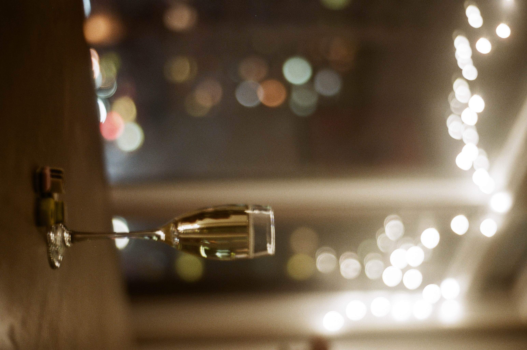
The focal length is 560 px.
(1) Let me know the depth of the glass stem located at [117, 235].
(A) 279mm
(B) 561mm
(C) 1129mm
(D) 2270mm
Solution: (B)
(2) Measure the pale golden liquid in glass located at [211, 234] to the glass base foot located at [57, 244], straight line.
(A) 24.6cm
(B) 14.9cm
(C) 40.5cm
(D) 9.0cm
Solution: (B)
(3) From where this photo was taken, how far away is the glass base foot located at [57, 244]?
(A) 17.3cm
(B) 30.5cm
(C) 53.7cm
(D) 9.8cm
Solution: (C)
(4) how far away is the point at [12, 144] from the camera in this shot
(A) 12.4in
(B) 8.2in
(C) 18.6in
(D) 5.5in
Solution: (C)
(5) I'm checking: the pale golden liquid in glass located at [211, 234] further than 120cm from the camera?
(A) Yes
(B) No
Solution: (B)
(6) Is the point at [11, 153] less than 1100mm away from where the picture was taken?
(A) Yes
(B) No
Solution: (A)
